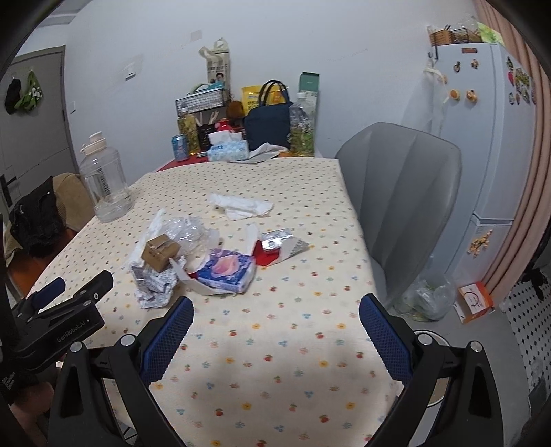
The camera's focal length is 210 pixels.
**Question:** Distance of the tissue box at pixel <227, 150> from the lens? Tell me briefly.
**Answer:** 65.9 cm, roughly.

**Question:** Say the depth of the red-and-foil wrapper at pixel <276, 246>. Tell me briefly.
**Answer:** About 28.4 cm from the camera.

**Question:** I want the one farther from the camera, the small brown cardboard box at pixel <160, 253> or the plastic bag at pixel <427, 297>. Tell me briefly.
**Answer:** It's the plastic bag.

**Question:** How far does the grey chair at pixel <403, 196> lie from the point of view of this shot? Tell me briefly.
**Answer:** Close to 55.7 cm.

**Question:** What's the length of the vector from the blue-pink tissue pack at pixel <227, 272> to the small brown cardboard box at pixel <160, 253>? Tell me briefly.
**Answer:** About 8.5 cm, straight-line.

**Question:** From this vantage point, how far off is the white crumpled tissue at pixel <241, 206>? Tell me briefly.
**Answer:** It's about 37.1 cm away.

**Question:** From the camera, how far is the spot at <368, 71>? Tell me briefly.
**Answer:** 77.2 cm.

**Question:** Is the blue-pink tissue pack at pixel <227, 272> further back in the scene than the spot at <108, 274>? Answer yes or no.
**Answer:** Yes.

